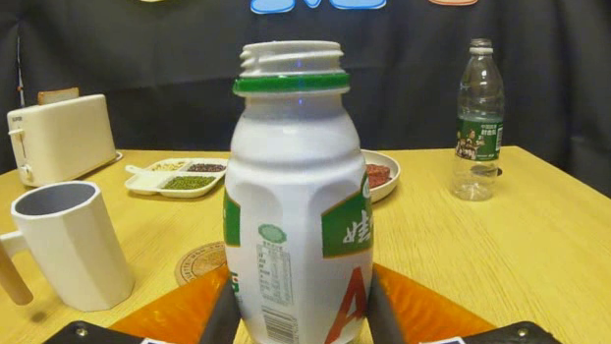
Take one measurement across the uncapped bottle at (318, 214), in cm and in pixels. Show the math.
Physical size ≈ 5.0 cm
Edges: (224, 214), (371, 214)
Size in pixels = 371 − 224 = 147 px
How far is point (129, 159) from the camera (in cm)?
73.0
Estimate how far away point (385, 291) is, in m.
0.11
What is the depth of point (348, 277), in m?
0.10
